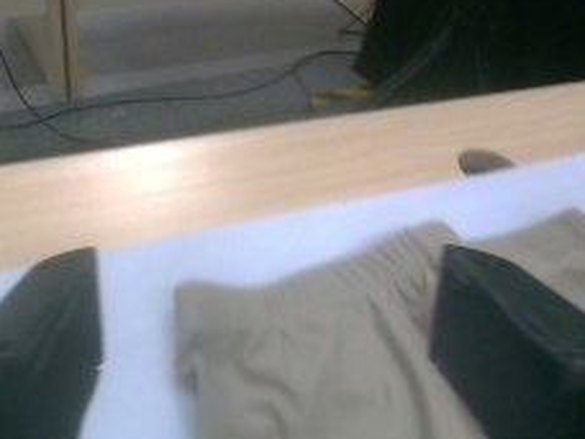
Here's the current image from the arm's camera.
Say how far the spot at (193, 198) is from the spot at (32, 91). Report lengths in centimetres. Roughly 127.1 cm.
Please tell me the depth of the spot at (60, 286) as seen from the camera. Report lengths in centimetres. Roughly 8.0 cm.
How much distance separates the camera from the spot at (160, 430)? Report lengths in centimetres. Roughly 21.3 cm.
